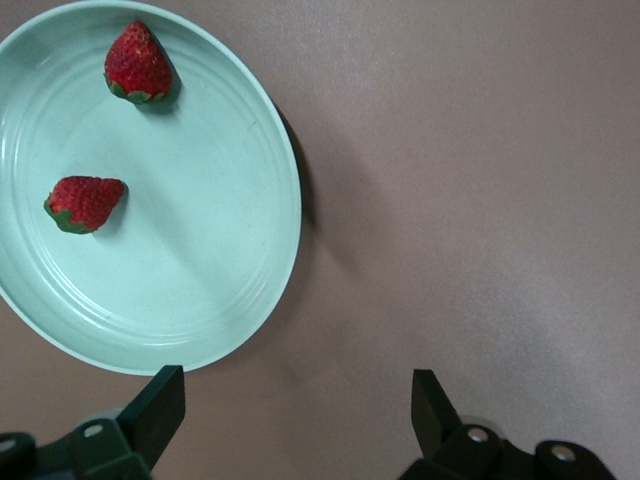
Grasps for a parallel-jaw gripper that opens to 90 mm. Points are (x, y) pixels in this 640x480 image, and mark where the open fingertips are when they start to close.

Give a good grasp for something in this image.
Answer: [[55, 144], [131, 256]]

